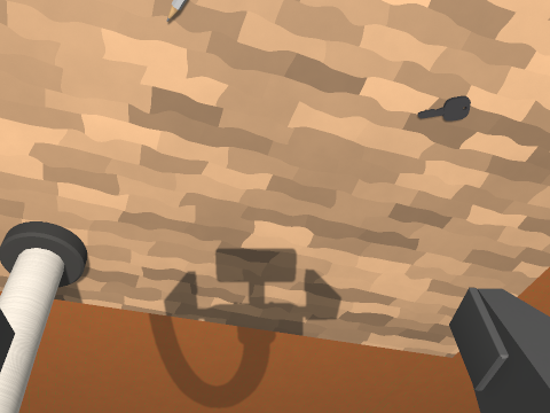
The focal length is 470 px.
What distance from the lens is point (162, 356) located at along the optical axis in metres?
2.148

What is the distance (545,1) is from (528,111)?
0.331 ft

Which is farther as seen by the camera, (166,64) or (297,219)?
(297,219)

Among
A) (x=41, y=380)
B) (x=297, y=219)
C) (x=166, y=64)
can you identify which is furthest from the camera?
(x=41, y=380)

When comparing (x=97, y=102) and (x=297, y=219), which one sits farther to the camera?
(x=297, y=219)

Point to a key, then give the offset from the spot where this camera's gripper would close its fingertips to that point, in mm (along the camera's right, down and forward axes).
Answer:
(449, 109), offset (166, -111, 326)

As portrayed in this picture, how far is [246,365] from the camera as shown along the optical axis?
7.381ft

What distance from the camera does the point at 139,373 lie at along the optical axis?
223.4 centimetres

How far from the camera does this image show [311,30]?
0.376 metres

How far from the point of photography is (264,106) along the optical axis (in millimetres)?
417

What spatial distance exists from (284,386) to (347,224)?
2.088 meters

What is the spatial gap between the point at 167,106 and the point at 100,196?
0.130 metres

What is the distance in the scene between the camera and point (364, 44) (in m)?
0.387

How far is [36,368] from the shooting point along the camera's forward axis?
7.047 ft

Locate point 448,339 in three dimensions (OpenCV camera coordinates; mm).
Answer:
(250, 191, 690)

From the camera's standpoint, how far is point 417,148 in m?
0.462

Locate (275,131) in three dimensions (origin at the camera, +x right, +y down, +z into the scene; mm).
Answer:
(0, -70, 435)

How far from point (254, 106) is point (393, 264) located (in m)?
0.275
